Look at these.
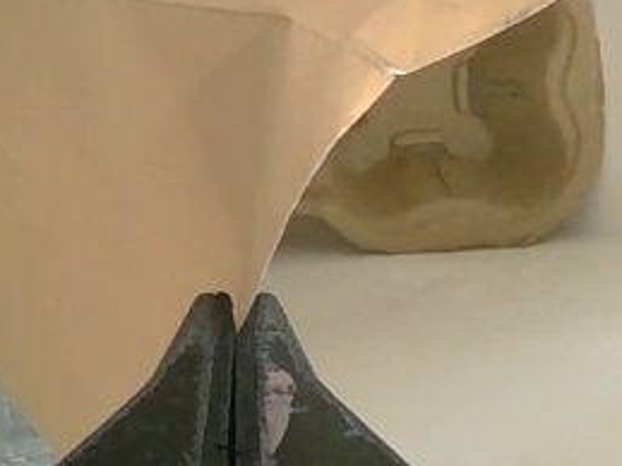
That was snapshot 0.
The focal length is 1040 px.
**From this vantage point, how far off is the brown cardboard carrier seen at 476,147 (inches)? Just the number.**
14.8

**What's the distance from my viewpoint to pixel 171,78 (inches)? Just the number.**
6.4

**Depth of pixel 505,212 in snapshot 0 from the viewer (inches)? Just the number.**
14.0

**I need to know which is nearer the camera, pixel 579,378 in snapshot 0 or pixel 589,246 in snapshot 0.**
pixel 579,378 in snapshot 0

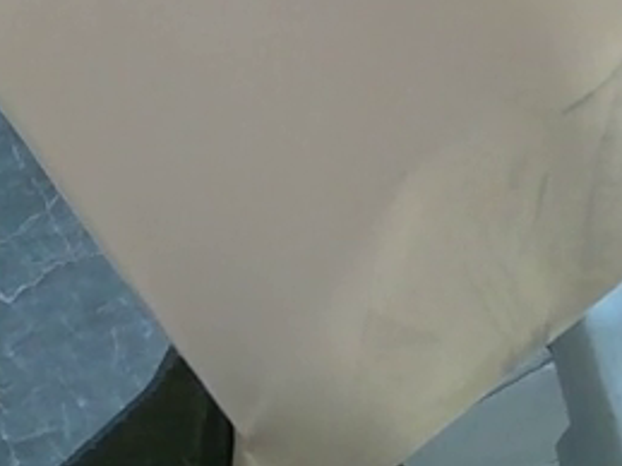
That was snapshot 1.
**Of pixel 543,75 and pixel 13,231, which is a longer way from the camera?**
pixel 13,231

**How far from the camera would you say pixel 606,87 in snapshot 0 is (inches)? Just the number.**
13.6

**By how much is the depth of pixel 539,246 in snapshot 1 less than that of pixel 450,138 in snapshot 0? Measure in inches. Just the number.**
10.7

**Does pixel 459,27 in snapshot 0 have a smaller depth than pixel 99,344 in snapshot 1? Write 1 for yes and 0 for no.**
1

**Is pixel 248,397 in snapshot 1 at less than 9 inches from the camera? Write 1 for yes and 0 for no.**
1

